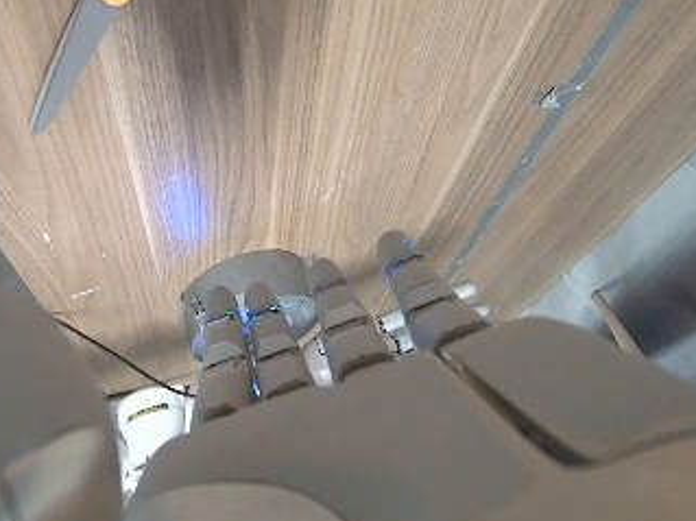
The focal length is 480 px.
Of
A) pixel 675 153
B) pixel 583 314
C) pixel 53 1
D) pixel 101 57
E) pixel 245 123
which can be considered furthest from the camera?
pixel 583 314

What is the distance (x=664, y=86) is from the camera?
0.53m

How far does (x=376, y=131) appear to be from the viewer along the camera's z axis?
0.40 meters

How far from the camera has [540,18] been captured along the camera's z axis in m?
0.38

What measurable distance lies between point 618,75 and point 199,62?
1.205 feet

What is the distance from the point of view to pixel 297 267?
19.24 inches

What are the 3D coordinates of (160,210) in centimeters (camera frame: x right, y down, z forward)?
(-14.6, -3.6, 35.5)

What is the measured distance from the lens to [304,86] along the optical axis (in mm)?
325

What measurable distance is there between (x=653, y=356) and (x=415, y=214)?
501mm

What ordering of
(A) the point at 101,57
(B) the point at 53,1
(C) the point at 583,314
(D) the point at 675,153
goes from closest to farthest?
1. (B) the point at 53,1
2. (A) the point at 101,57
3. (D) the point at 675,153
4. (C) the point at 583,314

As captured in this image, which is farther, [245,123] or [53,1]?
[245,123]

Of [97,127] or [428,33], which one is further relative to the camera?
[428,33]

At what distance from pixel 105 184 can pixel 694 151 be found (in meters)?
0.67

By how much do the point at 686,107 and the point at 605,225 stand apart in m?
0.23

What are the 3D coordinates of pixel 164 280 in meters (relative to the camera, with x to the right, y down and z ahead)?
(-0.174, 0.017, 0.434)

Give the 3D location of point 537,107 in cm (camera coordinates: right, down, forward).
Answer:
(15.0, -11.9, 47.0)

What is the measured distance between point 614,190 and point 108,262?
0.61 metres

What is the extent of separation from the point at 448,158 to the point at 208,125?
0.782 feet

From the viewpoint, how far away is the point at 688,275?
0.77m

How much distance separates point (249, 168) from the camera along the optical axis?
0.37 metres

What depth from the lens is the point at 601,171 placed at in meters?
0.63

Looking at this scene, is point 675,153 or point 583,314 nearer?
point 675,153

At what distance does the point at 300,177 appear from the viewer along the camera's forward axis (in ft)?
1.32
